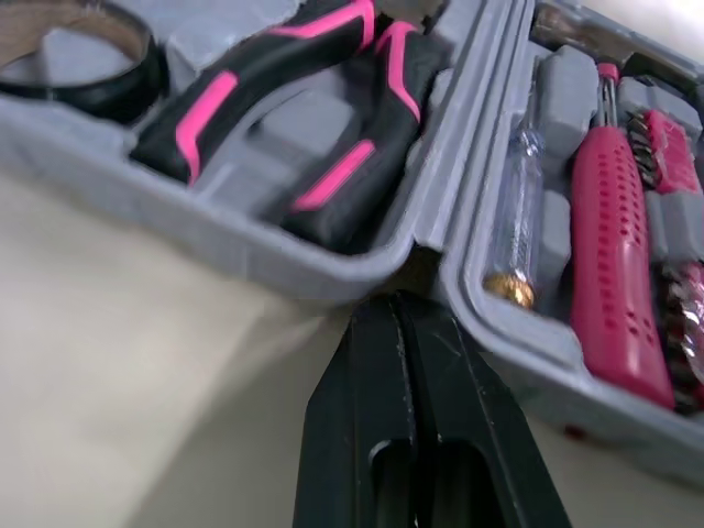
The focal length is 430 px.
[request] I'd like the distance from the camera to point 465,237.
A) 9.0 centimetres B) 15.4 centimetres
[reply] A)
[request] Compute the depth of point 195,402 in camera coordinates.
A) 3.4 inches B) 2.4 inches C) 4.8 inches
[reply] A)
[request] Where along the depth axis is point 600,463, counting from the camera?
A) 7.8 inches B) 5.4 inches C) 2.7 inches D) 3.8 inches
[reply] D)
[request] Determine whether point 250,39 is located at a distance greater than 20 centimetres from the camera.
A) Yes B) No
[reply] B)
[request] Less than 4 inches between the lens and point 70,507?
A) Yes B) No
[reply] A)
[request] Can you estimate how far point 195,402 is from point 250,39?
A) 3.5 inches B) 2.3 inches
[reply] A)
